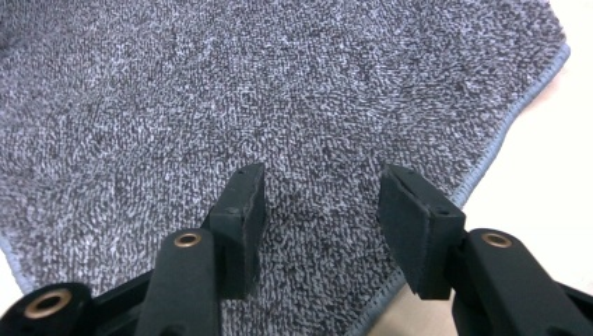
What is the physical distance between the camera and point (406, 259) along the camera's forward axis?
0.080 m

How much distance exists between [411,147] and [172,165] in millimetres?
99

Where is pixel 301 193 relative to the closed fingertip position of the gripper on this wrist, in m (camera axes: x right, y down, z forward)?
(-0.007, 0.001, 0.002)

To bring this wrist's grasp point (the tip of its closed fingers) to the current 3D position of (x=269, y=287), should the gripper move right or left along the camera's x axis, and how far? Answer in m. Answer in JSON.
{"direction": "left", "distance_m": 0.017}

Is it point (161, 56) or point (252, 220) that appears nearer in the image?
point (252, 220)

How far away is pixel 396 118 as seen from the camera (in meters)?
0.131

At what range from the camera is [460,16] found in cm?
16.0

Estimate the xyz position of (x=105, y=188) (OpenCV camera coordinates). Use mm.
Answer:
(-79, 8, 125)

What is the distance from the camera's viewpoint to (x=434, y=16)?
0.534 feet

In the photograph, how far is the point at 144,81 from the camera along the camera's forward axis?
161 mm

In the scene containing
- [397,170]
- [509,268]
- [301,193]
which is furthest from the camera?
[301,193]

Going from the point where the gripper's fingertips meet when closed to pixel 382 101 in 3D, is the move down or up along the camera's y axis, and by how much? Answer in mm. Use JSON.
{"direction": "up", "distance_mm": 39}

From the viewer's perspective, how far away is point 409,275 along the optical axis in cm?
7.8

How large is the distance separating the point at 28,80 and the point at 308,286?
0.192 metres

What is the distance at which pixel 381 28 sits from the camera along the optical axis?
0.536ft

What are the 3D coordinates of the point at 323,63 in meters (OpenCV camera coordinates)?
(0.015, -0.053, 0.154)

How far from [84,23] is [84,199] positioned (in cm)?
13.0

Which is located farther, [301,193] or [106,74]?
[106,74]

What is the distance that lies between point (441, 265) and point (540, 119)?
109 millimetres

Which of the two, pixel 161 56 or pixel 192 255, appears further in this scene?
pixel 161 56

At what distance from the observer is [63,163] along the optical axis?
0.443ft

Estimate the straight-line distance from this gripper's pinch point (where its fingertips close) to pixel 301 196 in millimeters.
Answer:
7

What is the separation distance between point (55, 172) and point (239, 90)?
9.0 centimetres

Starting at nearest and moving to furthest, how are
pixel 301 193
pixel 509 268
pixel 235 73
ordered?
1. pixel 509 268
2. pixel 301 193
3. pixel 235 73

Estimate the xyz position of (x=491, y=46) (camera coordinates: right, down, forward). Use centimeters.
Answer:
(9.4, -5.8, 14.4)

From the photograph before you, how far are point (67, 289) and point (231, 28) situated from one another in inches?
6.11

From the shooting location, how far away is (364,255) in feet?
0.327
